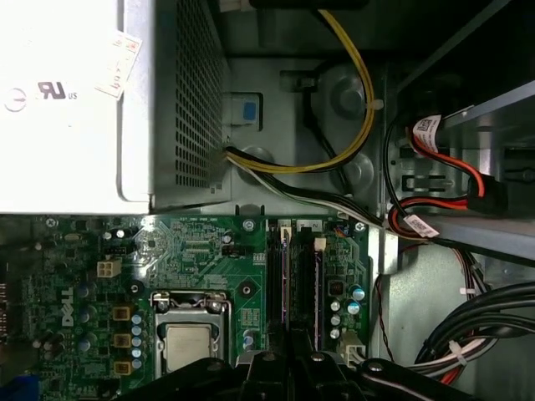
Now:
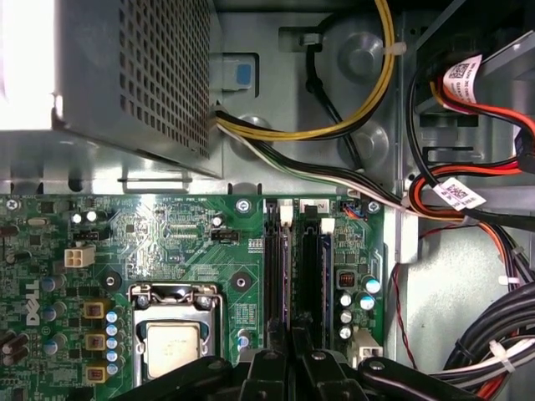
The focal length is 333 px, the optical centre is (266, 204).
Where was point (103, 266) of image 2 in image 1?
[128, 276]
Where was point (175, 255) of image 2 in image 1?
[190, 266]
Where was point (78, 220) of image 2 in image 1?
[108, 237]
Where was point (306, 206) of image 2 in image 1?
[302, 227]
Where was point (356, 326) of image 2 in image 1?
[344, 328]
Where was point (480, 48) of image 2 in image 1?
[440, 107]
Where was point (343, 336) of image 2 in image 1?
[332, 336]
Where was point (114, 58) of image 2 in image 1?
[173, 152]
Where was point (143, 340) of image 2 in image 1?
[163, 339]
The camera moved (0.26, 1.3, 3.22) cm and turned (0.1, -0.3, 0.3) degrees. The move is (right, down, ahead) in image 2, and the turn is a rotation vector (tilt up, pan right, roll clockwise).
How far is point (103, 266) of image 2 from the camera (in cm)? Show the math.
Match in image 1: (128, 276)
Lens distortion: small
With the camera's turn undone = (128, 276) rotated by (-0.1, 0.3, -0.3) degrees = (130, 277)
Disparity in x = 130 − 103 = 27 px
Pixels from centre = 130 − 266 = -136 px
Depth = (focal length × move right − pixels from centre × move ahead) / disparity = (333 × 0.26 − (-136) × 3.22) / 27 = (86.58 − (-437.92)) / 27 = 524.5 / 27 = 19.4 cm
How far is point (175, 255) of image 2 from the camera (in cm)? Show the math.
Match in image 1: (190, 266)
Lens distortion: small
With the camera's turn undone = (190, 266) rotated by (-0.1, 0.3, -0.3) degrees = (192, 267)
Disparity in x = 192 − 175 = 17 px
Pixels from centre = 192 − 266 = -74 px
Depth = (focal length × move right − pixels from centre × move ahead) / disparity = (333 × 0.26 − (-74) × 3.22) / 17 = (86.58 − (-238.28)) / 17 = 324.86 / 17 = 19.1 cm
